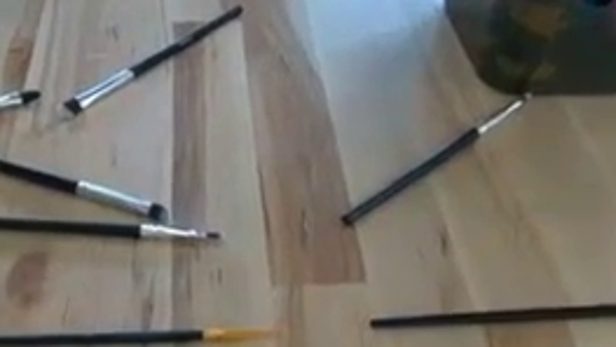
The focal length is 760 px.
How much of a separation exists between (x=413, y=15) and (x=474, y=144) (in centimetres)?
13.6

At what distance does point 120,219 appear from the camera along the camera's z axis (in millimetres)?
361

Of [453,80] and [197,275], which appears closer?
[197,275]

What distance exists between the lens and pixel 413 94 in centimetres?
46.0

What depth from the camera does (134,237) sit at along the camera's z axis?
1.155ft

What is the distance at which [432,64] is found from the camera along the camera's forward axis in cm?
48.6

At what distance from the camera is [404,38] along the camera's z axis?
0.507 metres

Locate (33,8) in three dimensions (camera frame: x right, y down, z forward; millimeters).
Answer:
(-184, -110, 503)

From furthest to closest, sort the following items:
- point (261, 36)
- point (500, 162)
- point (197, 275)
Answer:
point (261, 36)
point (500, 162)
point (197, 275)

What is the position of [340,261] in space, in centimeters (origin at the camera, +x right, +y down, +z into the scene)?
(1.4, 4.1, 35.3)

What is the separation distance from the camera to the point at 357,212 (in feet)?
1.235

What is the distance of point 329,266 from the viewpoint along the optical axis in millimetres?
351

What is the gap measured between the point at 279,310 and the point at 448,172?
13.1cm

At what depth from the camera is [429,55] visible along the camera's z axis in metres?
0.495

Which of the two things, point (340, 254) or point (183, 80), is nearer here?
point (340, 254)

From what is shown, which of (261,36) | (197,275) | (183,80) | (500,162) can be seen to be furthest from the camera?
(261,36)

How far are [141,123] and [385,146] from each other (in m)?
0.133

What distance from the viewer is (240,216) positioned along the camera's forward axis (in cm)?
37.0

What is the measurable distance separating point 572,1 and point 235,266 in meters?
0.229

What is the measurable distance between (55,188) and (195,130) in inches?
3.37

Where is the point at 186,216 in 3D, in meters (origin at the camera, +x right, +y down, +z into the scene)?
(-0.060, 0.021, 0.367)

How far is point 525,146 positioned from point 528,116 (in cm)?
2.8

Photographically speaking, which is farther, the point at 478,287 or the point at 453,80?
the point at 453,80
